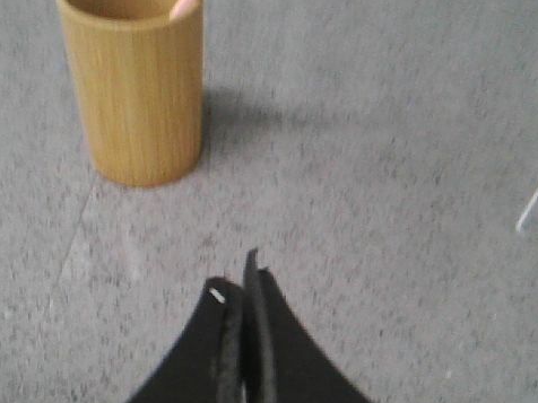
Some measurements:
vertical fingertip jog to the wooden holder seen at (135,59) in wrist frame: 2.0 centimetres up
gripper lateral delta to the wooden holder: 5.5 centimetres left
camera range to the wooden holder: 29.7 centimetres
